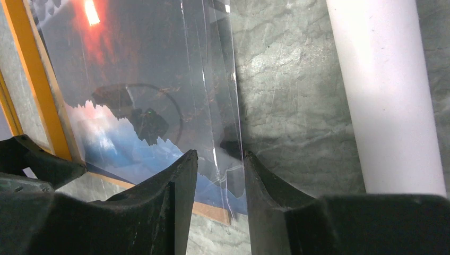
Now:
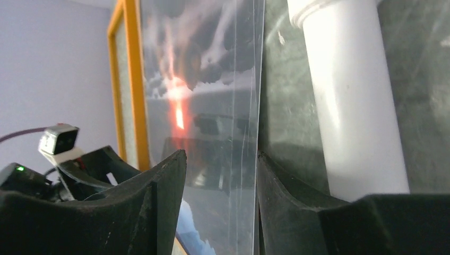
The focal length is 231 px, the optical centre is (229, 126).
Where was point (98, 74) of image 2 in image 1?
out of view
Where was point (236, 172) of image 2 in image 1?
[178, 27]
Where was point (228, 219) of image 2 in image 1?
[176, 94]
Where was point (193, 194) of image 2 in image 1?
[125, 100]
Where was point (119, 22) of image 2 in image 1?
out of view
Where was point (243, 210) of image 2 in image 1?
[192, 69]
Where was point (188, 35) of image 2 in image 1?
out of view
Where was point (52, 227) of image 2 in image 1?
on the gripper
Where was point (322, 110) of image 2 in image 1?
moved
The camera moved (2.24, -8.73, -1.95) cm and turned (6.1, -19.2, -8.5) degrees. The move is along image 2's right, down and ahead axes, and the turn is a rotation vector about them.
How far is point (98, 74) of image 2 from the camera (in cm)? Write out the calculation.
Same point in image 1: out of view, so can't triangulate
Estimated depth ≈ 76.4 cm
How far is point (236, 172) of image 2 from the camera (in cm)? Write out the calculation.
Same point in image 1: (178, 27)
Lens distortion: small
Without the rotation = (178, 27) rotated by (-6.1, 19.2, 8.5) degrees = (269, 55)
Parallax in y = 55 - 172 = -117 px
Pixels from centre = 55 - 126 = -71 px
Depth = (focal length × move down - pixels from centre × move ahead) / parallax = (231 × (-8.73) - (-71) × (-1.95)) / (-117) = (-2016.63 - 138.45) / (-117) = -2155.08 / (-117) = 18.4 cm
